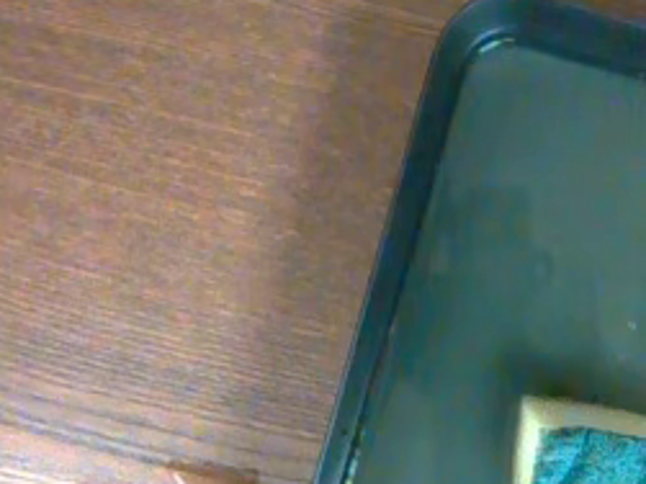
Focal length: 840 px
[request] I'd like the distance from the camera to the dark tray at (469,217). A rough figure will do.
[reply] ~0.28 m
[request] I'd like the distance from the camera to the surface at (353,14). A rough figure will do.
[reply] ~0.29 m
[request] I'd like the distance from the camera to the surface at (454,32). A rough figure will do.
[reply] ~0.25 m
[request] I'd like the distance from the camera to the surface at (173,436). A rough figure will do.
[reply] ~0.31 m
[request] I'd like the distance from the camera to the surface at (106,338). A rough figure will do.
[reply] ~0.32 m
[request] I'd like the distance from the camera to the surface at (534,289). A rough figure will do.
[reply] ~0.28 m
